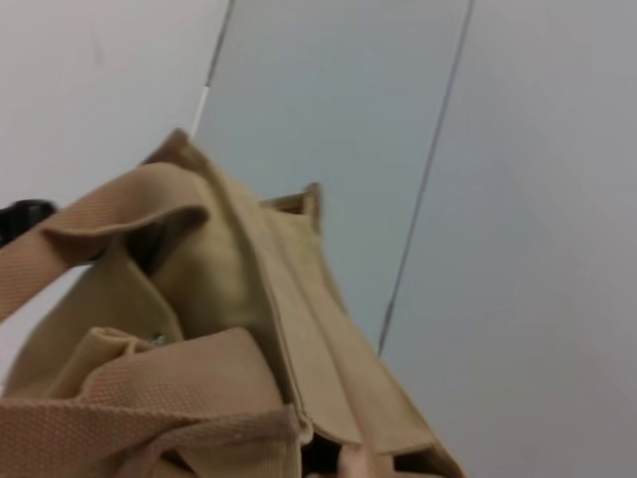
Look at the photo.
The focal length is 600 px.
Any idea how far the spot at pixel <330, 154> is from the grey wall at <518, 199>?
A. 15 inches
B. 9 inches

B

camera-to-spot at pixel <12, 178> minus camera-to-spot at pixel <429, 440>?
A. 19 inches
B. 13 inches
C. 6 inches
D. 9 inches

B

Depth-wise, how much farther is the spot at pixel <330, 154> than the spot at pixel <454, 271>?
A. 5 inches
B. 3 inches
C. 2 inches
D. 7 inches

A

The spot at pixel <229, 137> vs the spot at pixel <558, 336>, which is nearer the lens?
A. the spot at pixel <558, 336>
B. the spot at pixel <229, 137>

A

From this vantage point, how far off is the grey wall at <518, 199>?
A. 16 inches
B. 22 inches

B

